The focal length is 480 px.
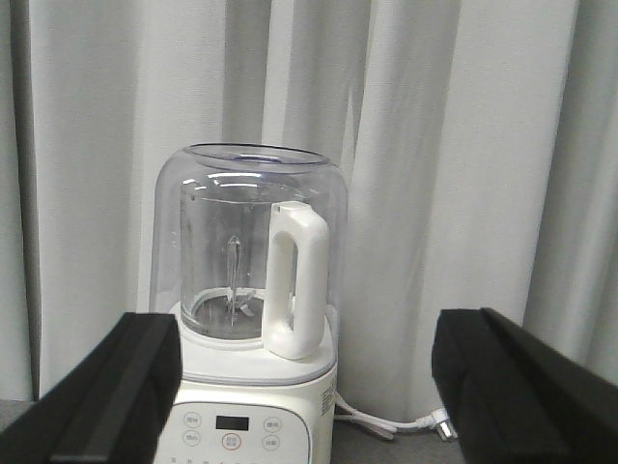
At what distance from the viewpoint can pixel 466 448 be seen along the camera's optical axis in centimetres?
8.7

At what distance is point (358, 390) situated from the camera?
65.7 centimetres

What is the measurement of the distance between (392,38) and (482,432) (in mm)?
548

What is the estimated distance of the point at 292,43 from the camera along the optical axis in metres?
0.558

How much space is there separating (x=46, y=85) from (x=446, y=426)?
2.118 feet

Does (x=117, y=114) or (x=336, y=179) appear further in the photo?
(x=117, y=114)

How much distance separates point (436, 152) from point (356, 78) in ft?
0.457

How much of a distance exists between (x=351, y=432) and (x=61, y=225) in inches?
17.92

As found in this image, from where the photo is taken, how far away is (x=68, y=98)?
1.837ft

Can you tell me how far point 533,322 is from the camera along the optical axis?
2.157 feet

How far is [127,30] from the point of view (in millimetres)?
568

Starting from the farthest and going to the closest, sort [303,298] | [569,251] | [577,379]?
1. [569,251]
2. [303,298]
3. [577,379]

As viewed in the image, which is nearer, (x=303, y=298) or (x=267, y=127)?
(x=303, y=298)

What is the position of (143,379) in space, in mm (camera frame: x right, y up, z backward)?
(-29, -29, -85)

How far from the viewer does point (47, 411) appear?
7.5 cm

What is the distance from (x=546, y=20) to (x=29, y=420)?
0.627 m

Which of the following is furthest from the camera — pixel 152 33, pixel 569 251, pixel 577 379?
pixel 569 251

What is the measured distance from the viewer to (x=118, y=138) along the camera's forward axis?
23.56 inches

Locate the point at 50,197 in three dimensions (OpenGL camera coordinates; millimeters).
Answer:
(-307, 24, -579)

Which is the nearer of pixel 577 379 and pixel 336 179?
pixel 577 379

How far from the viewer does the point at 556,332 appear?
2.137 ft

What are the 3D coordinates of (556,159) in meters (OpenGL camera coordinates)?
(0.317, 0.073, -0.610)

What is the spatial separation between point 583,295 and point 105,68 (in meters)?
0.668
